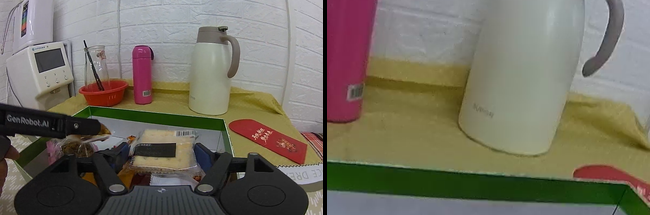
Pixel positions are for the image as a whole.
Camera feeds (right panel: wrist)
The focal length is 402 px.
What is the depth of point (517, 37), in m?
0.463
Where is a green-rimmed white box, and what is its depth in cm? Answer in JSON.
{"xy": [445, 175], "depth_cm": 28.0}
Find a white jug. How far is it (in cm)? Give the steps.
Pixel: (530, 53)
Endpoints: (480, 28), (594, 73)
Span in the image = √((594 − 480)² + (73 − 28)²) = 123 px
Physical span ≈ 15.2 cm
Depth = focal length × physical span ÷ span in the image = 402 × 15.2 ÷ 123 = 49.7 cm
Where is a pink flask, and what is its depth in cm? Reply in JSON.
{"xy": [345, 37], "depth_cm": 43.6}
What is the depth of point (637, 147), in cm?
64.8
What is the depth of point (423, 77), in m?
0.563
